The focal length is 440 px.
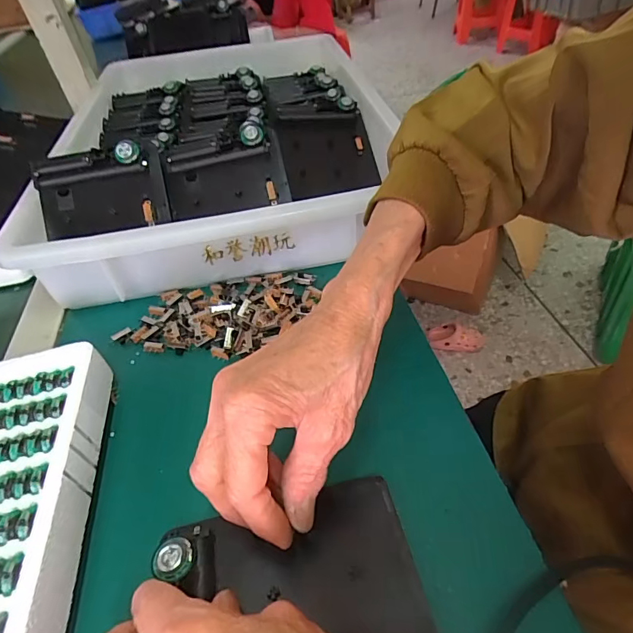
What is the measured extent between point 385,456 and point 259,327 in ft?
0.474

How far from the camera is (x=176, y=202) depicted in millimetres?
422

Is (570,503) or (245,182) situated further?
(245,182)

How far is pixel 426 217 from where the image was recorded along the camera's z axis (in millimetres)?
262

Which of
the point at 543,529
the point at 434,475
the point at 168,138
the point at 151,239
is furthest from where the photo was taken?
the point at 168,138

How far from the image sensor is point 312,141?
0.512 metres

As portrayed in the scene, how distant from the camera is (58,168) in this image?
40.2 centimetres

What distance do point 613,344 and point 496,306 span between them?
35.2 cm

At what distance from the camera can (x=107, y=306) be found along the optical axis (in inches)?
16.11

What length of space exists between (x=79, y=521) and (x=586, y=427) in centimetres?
35.2

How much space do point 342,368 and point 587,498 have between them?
0.224m

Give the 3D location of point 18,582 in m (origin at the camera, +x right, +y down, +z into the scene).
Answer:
(-0.144, 0.129, 0.218)

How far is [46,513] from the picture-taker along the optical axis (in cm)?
23.6

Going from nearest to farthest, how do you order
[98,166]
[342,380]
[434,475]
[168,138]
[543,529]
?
[342,380], [434,475], [543,529], [98,166], [168,138]

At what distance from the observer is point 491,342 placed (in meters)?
1.304

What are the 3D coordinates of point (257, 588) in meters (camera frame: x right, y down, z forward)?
(-0.033, 0.153, 0.251)

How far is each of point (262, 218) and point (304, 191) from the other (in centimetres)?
17.8

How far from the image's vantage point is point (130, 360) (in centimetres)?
36.1

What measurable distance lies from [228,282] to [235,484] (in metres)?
0.246

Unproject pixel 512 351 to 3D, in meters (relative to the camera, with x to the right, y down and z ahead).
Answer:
(0.576, 0.102, 1.278)

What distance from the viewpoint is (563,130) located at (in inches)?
10.40

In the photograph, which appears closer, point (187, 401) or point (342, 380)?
point (342, 380)

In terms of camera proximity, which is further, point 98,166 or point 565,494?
point 98,166
